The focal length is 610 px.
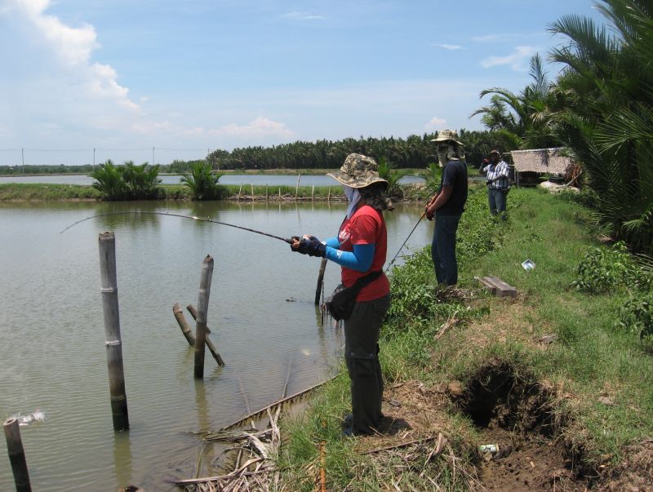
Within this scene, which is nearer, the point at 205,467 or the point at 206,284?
the point at 205,467

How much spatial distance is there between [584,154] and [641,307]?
6.79 meters

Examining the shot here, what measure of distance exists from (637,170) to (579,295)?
4.41m

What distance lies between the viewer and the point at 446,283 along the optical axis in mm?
7234

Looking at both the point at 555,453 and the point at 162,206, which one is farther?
the point at 162,206

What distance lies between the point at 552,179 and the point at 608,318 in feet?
59.1

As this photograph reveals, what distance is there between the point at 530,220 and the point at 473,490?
10351 millimetres

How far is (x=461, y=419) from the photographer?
467 centimetres

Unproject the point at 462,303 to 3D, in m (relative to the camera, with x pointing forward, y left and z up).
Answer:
(6.93, -1.55, -0.66)

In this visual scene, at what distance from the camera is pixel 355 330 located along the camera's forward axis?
4102 millimetres

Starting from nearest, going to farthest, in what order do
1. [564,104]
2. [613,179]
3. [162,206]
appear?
[613,179]
[564,104]
[162,206]

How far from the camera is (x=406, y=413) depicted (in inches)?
182

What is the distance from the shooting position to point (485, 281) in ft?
24.7

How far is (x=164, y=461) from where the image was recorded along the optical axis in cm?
567

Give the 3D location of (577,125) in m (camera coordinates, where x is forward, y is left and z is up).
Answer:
(11.37, -4.71, 2.27)

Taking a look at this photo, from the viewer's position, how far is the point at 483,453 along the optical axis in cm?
436

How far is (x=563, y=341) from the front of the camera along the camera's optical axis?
5.41 m

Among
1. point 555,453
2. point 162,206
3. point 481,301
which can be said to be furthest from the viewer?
point 162,206

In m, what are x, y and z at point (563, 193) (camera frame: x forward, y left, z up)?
(17.55, -6.87, 1.51)

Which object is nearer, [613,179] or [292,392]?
[292,392]

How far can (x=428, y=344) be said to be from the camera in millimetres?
5984

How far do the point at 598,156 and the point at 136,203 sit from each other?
93.8ft

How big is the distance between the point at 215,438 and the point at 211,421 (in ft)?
2.27
